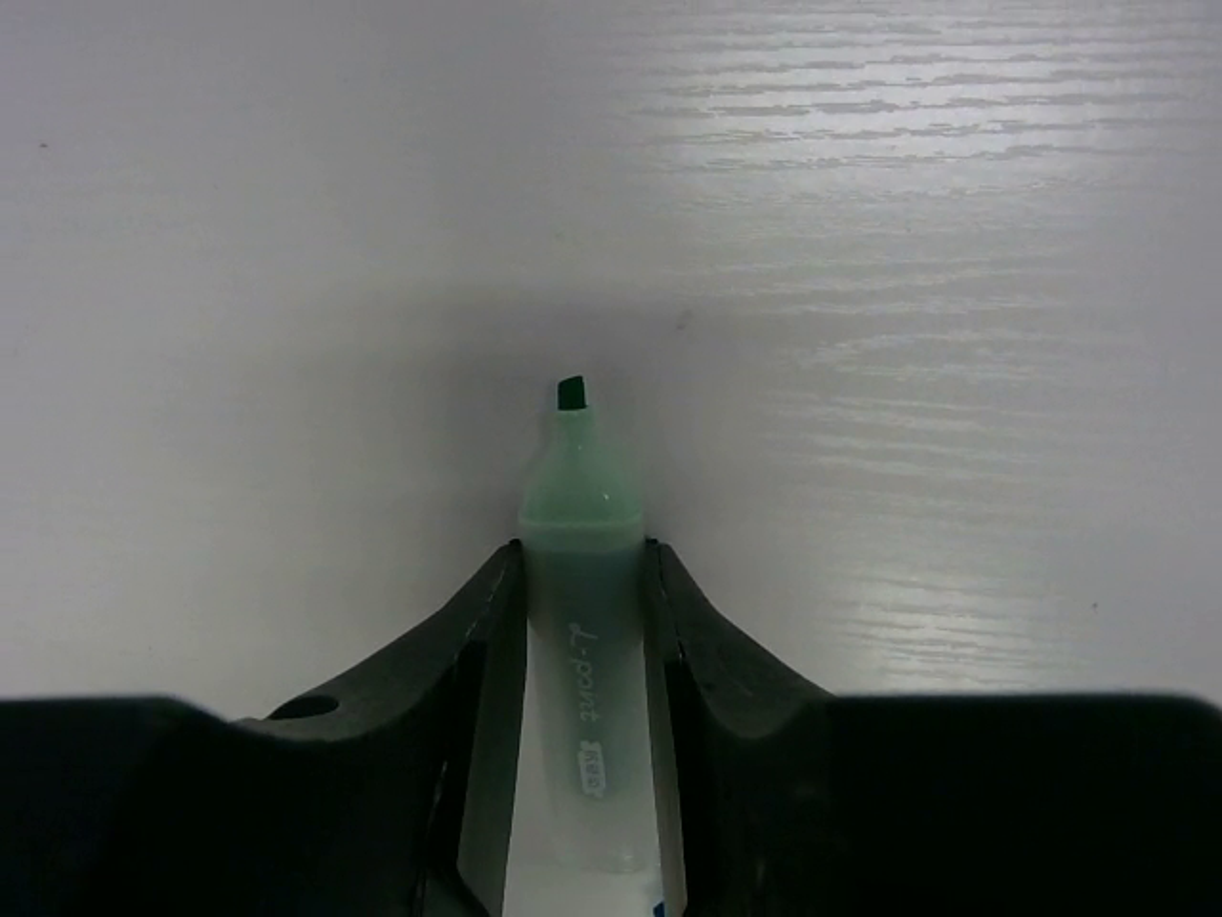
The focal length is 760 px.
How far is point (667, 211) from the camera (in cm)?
13.5
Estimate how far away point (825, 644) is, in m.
0.154
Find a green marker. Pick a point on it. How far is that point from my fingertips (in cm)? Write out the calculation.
Where the fingertips would meet: pixel (588, 562), depth ≈ 14.9 cm
Green marker: pixel (579, 520), depth ≈ 13.8 cm
Forward = object depth − fingertip depth = 13.8 − 14.9 = -1.1 cm
Right of the fingertips ≈ -0.1 cm
Down from the fingertips ≈ -0.9 cm
Straight-line distance = √(forward² + right² + down²) = √((-1.1)² + (-0.1)² + (-0.9)²) = 1.4 cm
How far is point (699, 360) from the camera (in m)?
0.142
